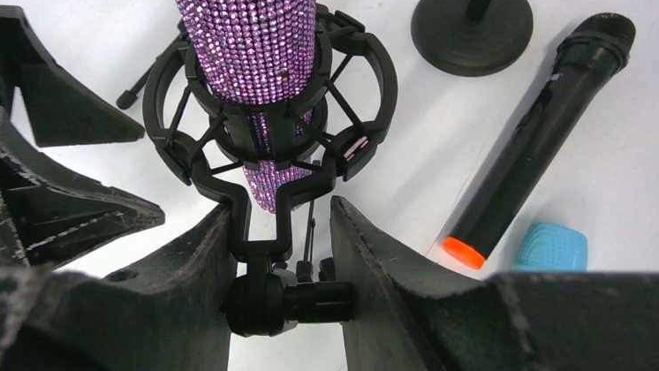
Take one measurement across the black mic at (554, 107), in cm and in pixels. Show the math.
Actual size ≈ 24.0 cm
Endpoints: (450, 253), (621, 15)
Size in pixels = √((621 − 450)² + (253 − 15)²) = 293 px
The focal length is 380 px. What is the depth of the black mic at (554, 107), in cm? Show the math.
Distance from the camera = focal length × actual size / size in pixels = 380 × 24.0 / 293 = 31.1 cm
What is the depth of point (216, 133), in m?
0.14
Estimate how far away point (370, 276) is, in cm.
8.0
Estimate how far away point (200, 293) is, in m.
0.08
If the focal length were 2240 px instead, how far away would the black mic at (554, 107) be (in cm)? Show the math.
Distance from the camera = focal length × actual size / size in pixels = 2240 × 24.0 / 293 = 183.5 cm
